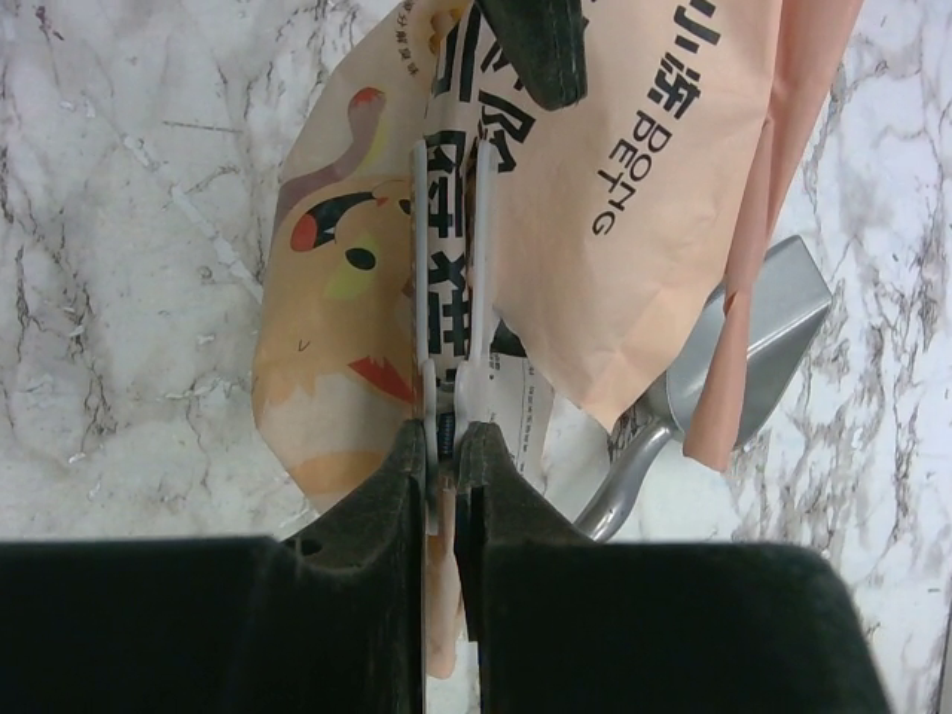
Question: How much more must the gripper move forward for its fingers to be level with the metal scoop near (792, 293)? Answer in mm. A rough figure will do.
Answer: 168

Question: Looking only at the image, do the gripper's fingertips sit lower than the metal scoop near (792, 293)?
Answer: yes

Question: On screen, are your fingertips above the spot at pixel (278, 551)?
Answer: yes

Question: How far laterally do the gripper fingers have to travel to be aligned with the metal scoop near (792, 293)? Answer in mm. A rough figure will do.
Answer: 197 to the right

